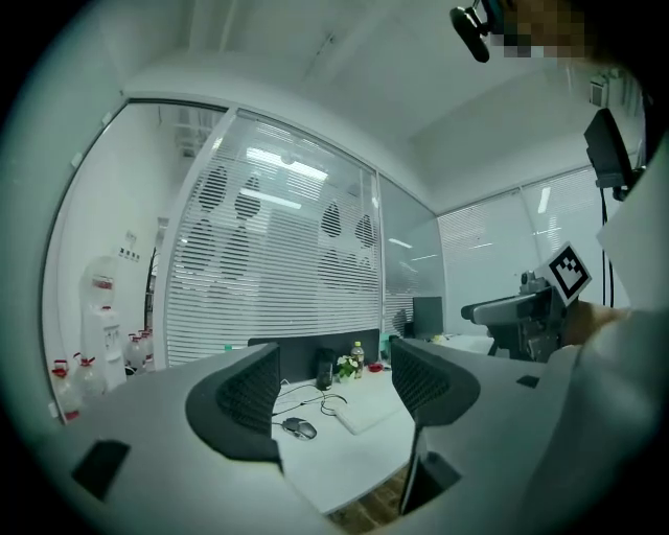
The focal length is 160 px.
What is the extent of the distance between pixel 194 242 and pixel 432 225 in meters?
2.322

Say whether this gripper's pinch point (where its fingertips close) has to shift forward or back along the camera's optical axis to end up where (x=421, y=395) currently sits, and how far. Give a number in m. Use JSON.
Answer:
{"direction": "back", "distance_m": 0.054}

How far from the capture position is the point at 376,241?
47.70 inches

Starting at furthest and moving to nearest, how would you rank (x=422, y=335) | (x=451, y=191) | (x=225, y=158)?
(x=451, y=191)
(x=422, y=335)
(x=225, y=158)

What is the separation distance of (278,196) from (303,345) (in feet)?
2.652

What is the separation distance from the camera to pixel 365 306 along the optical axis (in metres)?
1.055

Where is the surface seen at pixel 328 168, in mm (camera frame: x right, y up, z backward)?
(-48, 720, -1046)

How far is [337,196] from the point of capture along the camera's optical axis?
1061 mm

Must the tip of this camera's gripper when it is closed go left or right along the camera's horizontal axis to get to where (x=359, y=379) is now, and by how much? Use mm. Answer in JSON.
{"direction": "right", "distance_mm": 119}

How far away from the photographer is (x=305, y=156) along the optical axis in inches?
37.32

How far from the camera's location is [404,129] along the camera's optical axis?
1.876 metres

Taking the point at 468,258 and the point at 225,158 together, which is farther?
the point at 468,258

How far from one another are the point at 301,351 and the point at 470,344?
4.947 feet

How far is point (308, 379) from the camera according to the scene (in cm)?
69.0

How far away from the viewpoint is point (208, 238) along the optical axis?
610mm

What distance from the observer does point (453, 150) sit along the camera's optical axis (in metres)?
1.667

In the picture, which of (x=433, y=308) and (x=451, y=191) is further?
(x=451, y=191)

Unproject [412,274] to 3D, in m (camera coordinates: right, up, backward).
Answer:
(0.723, -0.069, -1.397)

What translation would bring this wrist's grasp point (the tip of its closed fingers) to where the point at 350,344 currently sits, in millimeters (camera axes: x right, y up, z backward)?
(80, -393, -742)

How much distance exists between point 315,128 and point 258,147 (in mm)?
518

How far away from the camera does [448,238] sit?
1.831 meters

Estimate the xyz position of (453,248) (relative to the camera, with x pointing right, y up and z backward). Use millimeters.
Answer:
(1530, 245, -1771)

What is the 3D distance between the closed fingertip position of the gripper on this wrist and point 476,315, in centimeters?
17.4

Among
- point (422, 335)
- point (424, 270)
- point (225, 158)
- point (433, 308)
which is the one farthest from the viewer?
point (424, 270)

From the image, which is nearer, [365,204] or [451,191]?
[365,204]

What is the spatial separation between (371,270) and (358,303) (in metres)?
0.279

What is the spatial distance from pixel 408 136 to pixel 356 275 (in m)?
2.598
